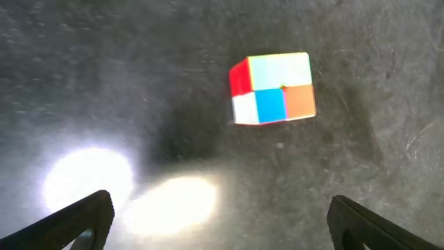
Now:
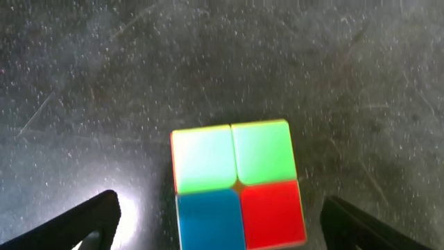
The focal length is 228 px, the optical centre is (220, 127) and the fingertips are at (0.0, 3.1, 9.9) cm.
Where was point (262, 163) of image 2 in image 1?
[294, 75]
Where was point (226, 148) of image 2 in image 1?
[278, 66]
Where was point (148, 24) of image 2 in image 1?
out of view
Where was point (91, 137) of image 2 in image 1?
[169, 68]
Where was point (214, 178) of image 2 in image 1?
[271, 83]
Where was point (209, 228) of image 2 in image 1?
[270, 108]
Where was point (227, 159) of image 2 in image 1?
[278, 73]
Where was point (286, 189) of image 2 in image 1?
[306, 89]
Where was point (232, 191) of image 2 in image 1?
[280, 89]
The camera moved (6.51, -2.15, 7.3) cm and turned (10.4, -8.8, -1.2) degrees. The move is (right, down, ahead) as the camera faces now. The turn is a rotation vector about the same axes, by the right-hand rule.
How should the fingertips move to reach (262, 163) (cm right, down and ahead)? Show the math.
Match in image 1: (294, 75)
Lens distortion: small
Without the rotation = (294, 75) rotated by (-10.4, 8.8, 1.2) degrees = (333, 117)
Parallax in x = 333 - 262 = 71 px
Pixels from centre = 333 - 220 = 113 px
Depth = (focal length × move right - pixels from centre × move ahead) / parallax = (228 × 6.51 - 113 × 7.3) / 71 = (1484.28 - 824.9) / 71 = 659.38 / 71 = 9.3 cm
Right of the camera = (x - centre x) × depth / focal length = (262 - 220) × 9.3 / 228 = 1.7 cm
Down from the camera = (y - centre y) × depth / focal length = (163 - 127) × 9.3 / 228 = 1.5 cm
Offset = (right, down, depth) - fingertips = (1.7, 1.5, 9.3) - (0.0, 3.1, 9.9) = (1.7, -1.6, -0.6) cm
If I closed now, would that point be between the fingertips? maybe
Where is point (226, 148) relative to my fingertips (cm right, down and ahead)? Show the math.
Match in image 1: (278, 66)
Lens distortion: small
Without the rotation = (278, 66) rotated by (-10.4, 8.8, 1.2) degrees = (316, 108)
Parallax in x = 316 - 226 = 90 px
Pixels from centre = 316 - 220 = 96 px
Depth = (focal length × move right - pixels from centre × move ahead) / parallax = (228 × 6.51 - 96 × 7.3) / 90 = (1484.28 - 700.8) / 90 = 783.48 / 90 = 8.7 cm
Right of the camera = (x - centre x) × depth / focal length = (226 - 220) × 8.7 / 228 = 0.2 cm
Down from the camera = (y - centre y) × depth / focal length = (148 - 127) × 8.7 / 228 = 0.8 cm
Offset = (right, down, depth) - fingertips = (0.2, 0.8, 8.7) - (0.0, 3.1, 9.9) = (0.2, -2.3, -1.2) cm
If I closed now, would that point be between the fingertips? no
